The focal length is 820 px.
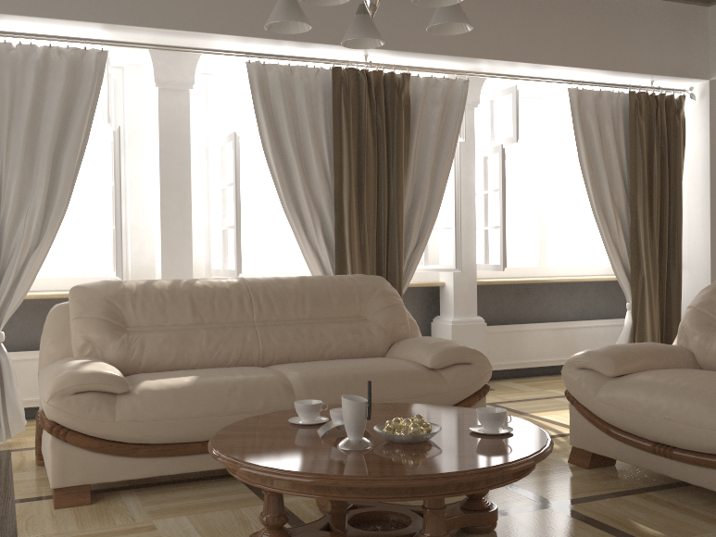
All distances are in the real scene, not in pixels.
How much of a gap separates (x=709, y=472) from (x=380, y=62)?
134 inches

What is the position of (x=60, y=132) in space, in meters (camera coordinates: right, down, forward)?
(-1.67, -0.76, 4.59)

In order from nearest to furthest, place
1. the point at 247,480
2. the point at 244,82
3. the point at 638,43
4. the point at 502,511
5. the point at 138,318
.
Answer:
the point at 247,480 → the point at 502,511 → the point at 138,318 → the point at 244,82 → the point at 638,43

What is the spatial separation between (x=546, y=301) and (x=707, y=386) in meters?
3.54

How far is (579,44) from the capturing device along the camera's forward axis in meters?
5.80

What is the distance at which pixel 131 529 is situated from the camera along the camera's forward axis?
3035 millimetres

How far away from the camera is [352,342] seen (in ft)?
14.3

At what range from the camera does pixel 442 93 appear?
18.1ft

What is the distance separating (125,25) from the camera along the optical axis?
14.9ft

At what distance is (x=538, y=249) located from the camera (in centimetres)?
690

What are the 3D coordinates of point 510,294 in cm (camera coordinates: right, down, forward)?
(123, 21, 665)

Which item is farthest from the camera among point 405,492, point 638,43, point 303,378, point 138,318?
point 638,43

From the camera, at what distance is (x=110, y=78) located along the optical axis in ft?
16.9

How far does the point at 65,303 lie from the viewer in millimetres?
4130

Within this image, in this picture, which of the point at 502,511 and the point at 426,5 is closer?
the point at 426,5

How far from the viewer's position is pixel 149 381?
139 inches

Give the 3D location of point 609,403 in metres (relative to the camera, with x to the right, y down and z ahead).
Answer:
(1.10, 0.59, 3.62)

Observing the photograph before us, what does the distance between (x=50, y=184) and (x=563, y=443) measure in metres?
3.15

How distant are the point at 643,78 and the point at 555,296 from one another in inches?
72.7

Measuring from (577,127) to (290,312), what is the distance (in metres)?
2.87

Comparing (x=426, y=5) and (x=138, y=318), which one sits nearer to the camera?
(x=426, y=5)

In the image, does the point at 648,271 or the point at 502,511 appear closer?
the point at 502,511

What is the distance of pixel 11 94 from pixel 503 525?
11.1 ft
